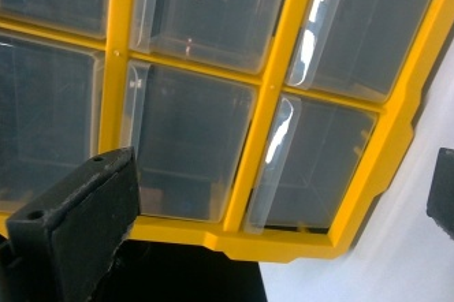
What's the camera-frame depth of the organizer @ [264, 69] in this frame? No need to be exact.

~19 centimetres

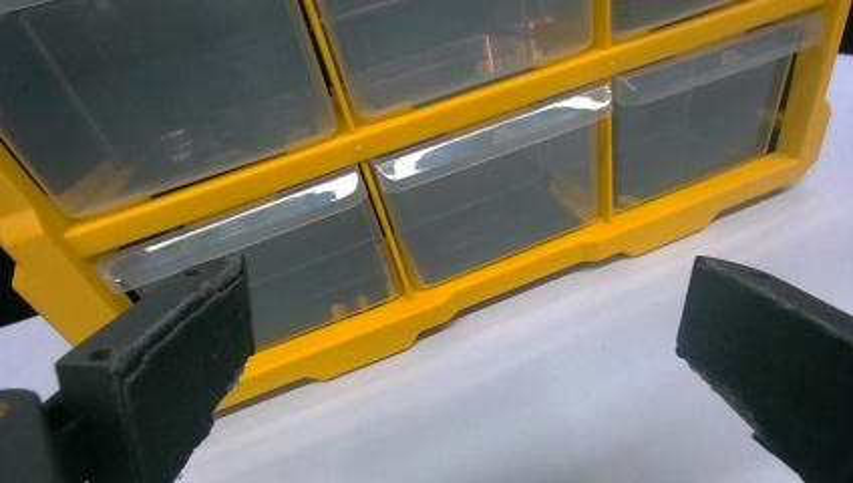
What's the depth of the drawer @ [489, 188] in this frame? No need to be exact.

~22 centimetres

